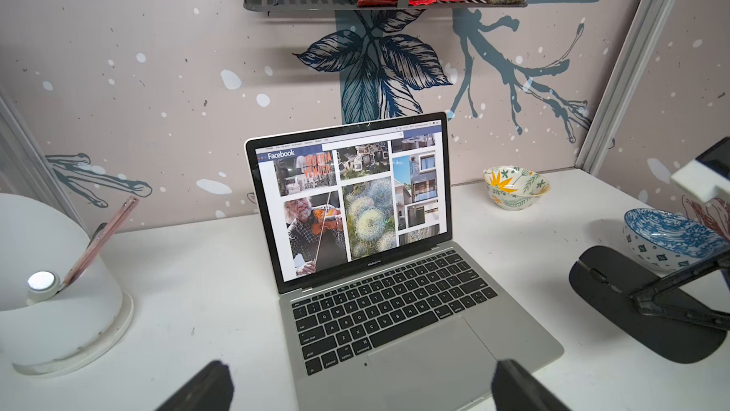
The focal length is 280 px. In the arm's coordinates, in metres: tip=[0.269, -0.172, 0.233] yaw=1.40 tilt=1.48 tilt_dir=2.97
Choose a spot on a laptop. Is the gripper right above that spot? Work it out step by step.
Laptop: at (403, 324)
Going straight down, the gripper lands: below the picture
Offset right in the picture ≈ 0.052 m
Offset up in the picture ≈ 0.182 m
Picture right, in the arm's axes = (cos(yaw), sin(yaw)) = (cos(1.40), sin(1.40)) = (0.170, 0.985)
Picture up, in the arm's axes = (-sin(yaw), cos(yaw)) = (-0.985, 0.170)
Move = offset right * picture right + offset up * picture up = 0.052 * (0.170, 0.985) + 0.182 * (-0.985, 0.170) = (-0.170, 0.082) m
New position = tip + move = (0.269, -0.172) + (-0.170, 0.082) = (0.099, -0.090) m
Distance to move = sqrt((-0.170)^2 + 0.082^2) = 0.189 m
Lined up (within 0.02 m)? 0.189 >= 0.02, so no
